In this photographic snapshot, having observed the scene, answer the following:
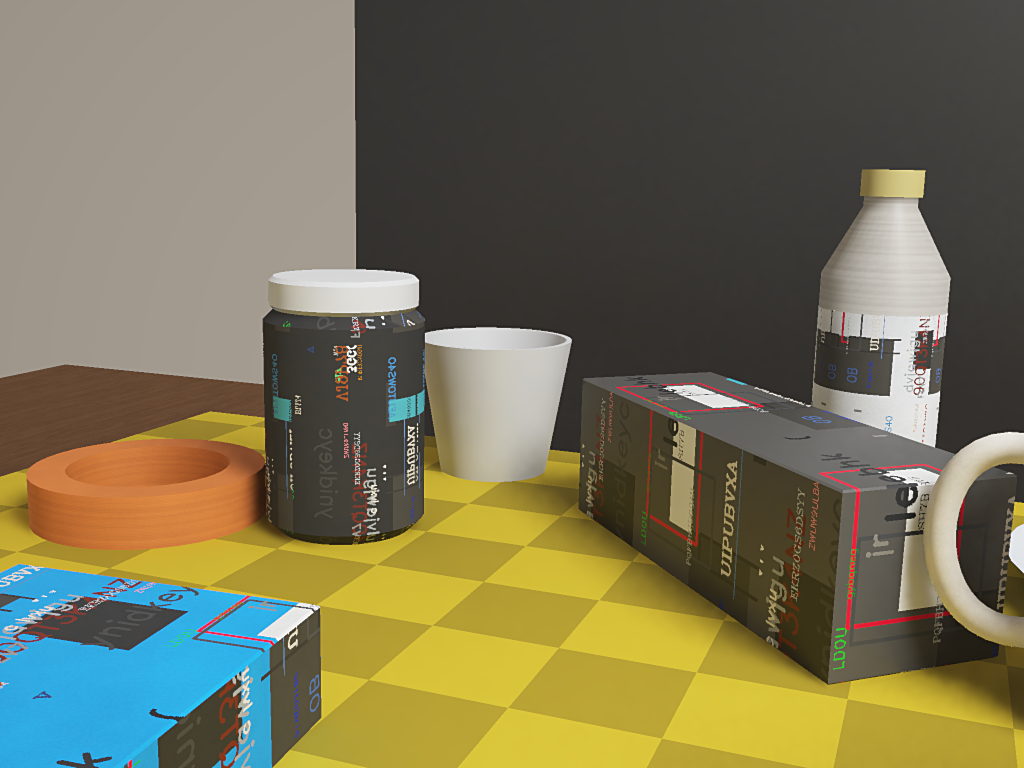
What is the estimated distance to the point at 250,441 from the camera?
697mm

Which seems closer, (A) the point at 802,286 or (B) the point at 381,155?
(A) the point at 802,286

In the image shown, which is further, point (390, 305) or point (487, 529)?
point (487, 529)

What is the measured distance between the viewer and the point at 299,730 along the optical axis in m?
0.334

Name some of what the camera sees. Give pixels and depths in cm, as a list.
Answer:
- bottle (884, 314): 54.5 cm
- cup (494, 399): 60.1 cm

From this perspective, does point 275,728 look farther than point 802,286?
No

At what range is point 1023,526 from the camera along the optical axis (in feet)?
1.667

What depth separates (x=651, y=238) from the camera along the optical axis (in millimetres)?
880

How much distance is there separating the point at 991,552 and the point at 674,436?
13.1 cm

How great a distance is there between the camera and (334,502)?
499 mm

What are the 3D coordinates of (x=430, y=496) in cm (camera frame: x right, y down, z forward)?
(-4.3, 5.9, 58.8)

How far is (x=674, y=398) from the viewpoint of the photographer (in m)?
0.510

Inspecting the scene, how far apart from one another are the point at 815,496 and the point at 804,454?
35 millimetres

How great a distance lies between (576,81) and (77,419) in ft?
14.753

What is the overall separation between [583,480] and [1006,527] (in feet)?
0.711

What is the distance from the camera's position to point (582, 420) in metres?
0.559

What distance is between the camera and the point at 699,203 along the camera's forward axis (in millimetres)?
862

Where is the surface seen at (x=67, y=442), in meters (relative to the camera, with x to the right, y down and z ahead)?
(-1.778, 0.234, 4.511)
